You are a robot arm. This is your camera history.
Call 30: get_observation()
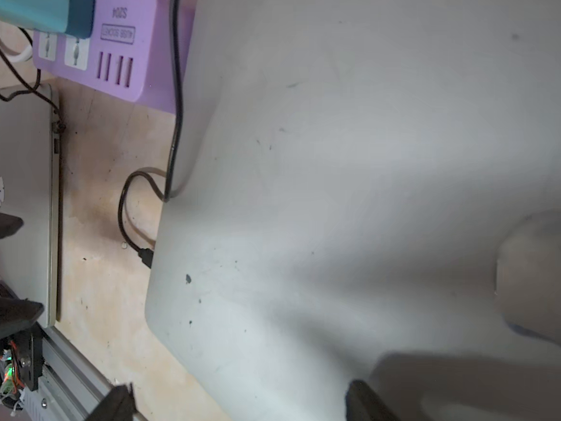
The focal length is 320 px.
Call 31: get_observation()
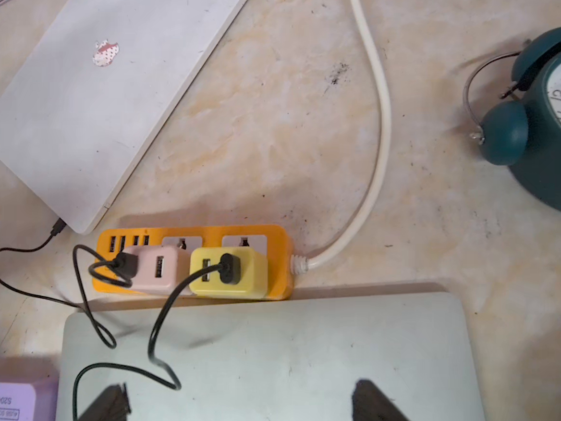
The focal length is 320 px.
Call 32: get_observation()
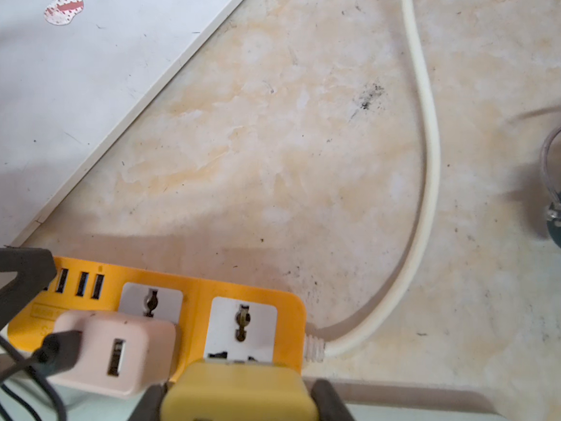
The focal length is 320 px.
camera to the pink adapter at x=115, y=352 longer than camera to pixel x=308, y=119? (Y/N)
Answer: N
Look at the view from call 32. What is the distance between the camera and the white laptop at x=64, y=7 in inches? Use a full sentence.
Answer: The distance between the lens and the white laptop at x=64, y=7 is 9.4 inches.
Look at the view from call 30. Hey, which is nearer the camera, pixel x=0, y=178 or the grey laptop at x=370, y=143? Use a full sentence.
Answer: Between the grey laptop at x=370, y=143 and pixel x=0, y=178, the nearer to the camera turns out to be the grey laptop at x=370, y=143.
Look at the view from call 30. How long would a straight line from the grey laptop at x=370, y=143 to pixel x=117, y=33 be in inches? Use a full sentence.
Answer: Taking depth into account, the grey laptop at x=370, y=143 and pixel x=117, y=33 are 5.4 inches apart.
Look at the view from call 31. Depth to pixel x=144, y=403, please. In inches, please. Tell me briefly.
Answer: The camera is separated from pixel x=144, y=403 by 8.8 inches.
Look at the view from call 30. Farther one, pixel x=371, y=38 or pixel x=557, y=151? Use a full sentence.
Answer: Between pixel x=557, y=151 and pixel x=371, y=38, the one that lies farther from the camera is pixel x=371, y=38.
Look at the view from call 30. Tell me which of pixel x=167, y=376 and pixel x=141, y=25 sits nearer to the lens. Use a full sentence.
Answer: Of pixel x=167, y=376 and pixel x=141, y=25, the camera is closer to pixel x=141, y=25.
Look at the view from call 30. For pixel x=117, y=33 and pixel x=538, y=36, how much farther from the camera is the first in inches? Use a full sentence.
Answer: Taking pixel x=538, y=36 as the reference, pixel x=117, y=33 is farther away by 2.9 inches.
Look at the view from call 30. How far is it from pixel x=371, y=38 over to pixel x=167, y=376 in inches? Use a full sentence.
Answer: The real-world distance between pixel x=371, y=38 and pixel x=167, y=376 is approximately 7.6 inches.
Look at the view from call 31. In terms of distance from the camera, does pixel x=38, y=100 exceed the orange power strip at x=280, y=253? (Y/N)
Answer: Y
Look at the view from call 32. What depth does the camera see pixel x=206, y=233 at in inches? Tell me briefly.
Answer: The range from the camera to pixel x=206, y=233 is 8.0 inches.
